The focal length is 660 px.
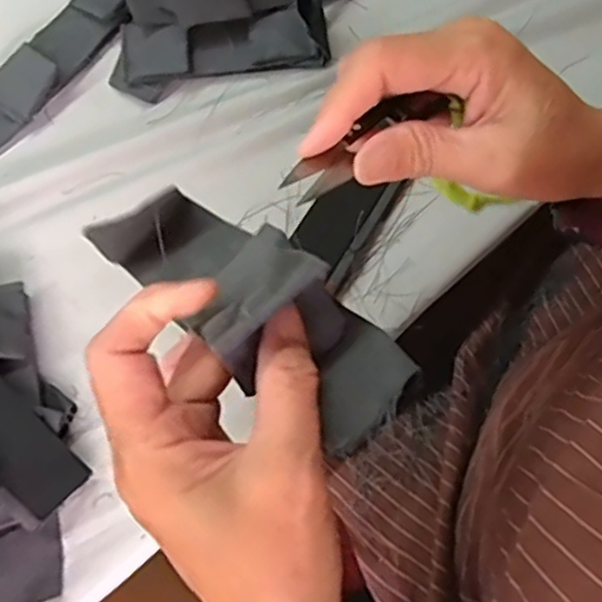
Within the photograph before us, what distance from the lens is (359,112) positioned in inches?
8.74

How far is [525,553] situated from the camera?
0.269 metres

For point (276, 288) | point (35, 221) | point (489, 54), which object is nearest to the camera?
point (489, 54)

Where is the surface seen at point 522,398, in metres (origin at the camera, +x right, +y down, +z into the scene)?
(0.150, 0.065, 0.444)

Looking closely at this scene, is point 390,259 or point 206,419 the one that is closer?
point 206,419

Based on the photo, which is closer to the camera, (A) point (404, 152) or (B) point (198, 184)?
(A) point (404, 152)

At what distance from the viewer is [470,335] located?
524 mm

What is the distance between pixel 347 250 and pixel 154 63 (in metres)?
0.210

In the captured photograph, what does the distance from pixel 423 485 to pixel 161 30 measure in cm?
39.4

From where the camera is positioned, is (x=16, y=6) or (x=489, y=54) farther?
(x=16, y=6)

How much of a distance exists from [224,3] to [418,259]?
9.52 inches

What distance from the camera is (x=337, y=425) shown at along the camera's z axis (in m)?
0.245

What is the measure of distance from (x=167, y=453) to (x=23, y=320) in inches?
12.05

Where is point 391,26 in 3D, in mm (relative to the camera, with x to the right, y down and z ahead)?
(70, -219, 497)

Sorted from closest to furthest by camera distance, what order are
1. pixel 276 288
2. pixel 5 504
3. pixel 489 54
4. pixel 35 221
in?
pixel 489 54
pixel 276 288
pixel 5 504
pixel 35 221

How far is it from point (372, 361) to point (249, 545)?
0.231ft

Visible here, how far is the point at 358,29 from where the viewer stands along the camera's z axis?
1.648 feet

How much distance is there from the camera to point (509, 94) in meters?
0.218

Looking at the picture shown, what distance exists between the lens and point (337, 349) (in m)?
0.264

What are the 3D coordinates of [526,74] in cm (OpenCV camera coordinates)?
(8.0, -8.0, 21.7)

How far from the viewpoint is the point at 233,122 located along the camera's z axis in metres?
0.509

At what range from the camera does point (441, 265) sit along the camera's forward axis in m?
0.466

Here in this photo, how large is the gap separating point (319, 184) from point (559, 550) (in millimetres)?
160
